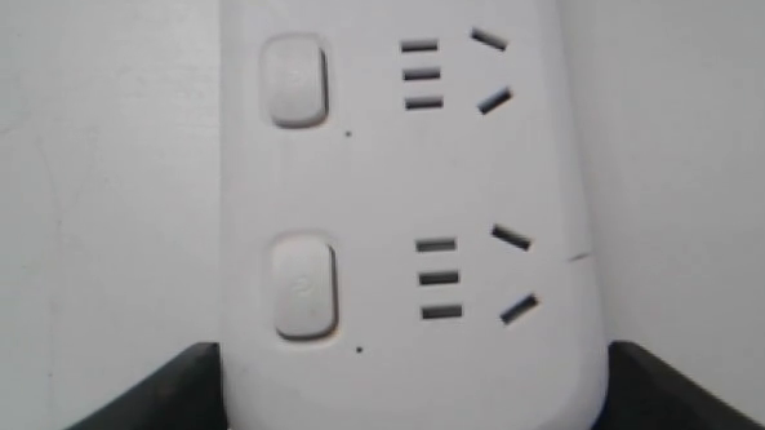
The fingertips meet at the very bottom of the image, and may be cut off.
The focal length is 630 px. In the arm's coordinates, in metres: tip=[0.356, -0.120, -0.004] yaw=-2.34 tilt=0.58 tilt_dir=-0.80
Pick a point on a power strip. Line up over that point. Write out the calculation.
Power strip: at (413, 198)
Spot straight below the gripper: (419, 415)
Offset right in the image: about -0.001 m
Offset up in the image: about 0.040 m
Image right, in the arm's axes = (cos(yaw), sin(yaw)) = (cos(-2.34), sin(-2.34)) = (-0.696, -0.718)
Image up, in the arm's axes = (-sin(yaw), cos(yaw)) = (0.718, -0.696)
Move = offset right * image right + offset up * image up = -0.001 * (-0.696, -0.718) + 0.040 * (0.718, -0.696) = (0.029, -0.027) m
Target = tip + move = (0.356, -0.120) + (0.029, -0.027) = (0.385, -0.147) m
Length of the move = sqrt(0.029^2 + (-0.027)^2) = 0.040 m
Lined up before the move (within 0.02 m)? 0.040 >= 0.02, so no
